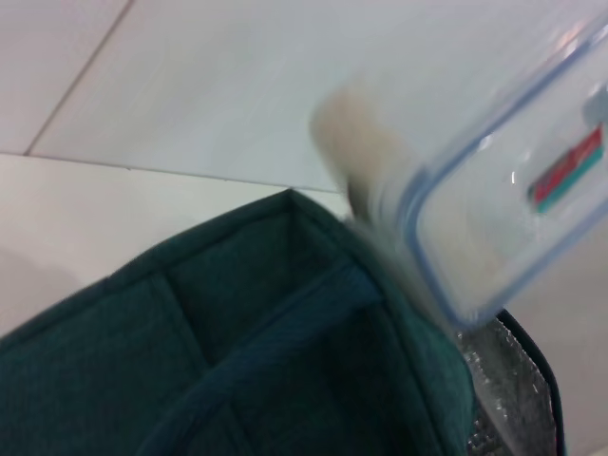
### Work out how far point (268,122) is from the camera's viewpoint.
56.3 centimetres, roughly.

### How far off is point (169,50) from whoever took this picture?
Looks like 40.9 centimetres.

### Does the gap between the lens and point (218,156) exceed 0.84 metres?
No

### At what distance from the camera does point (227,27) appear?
Its depth is about 41.9 centimetres.

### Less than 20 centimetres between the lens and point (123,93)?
No

